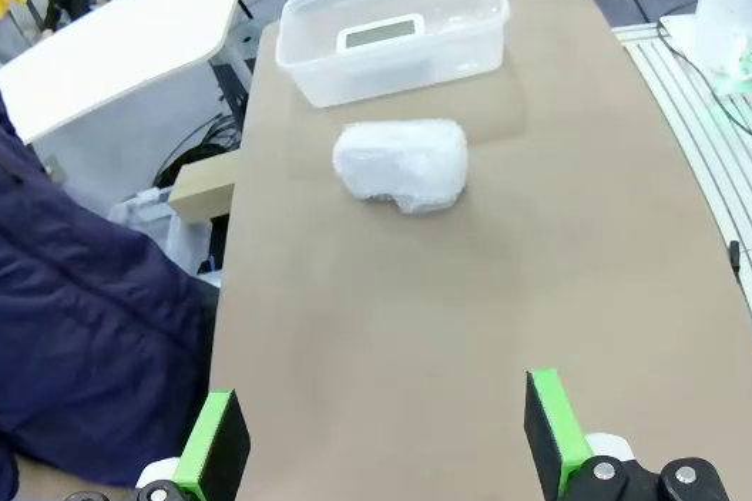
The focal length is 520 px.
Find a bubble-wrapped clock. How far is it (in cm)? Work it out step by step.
Location: (402, 164)
Opposite edges: (333, 166), (467, 166)
Size in pixels = 467 − 333 = 134 px
Real size ≈ 15.5 cm
Depth = focal length × real size / size in pixels = 520 × 15.5 / 134 = 60.1 cm
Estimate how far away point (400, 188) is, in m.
0.580
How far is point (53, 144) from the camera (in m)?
2.680
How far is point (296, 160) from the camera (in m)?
0.710
